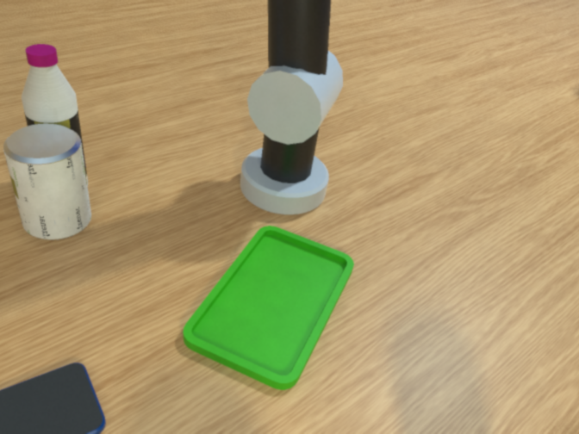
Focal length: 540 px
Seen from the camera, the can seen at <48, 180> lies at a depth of 55 centimetres.
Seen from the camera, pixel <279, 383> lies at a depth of 49 centimetres.
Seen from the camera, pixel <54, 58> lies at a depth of 57 centimetres.
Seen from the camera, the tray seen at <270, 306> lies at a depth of 56 centimetres.
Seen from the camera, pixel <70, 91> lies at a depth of 60 centimetres.
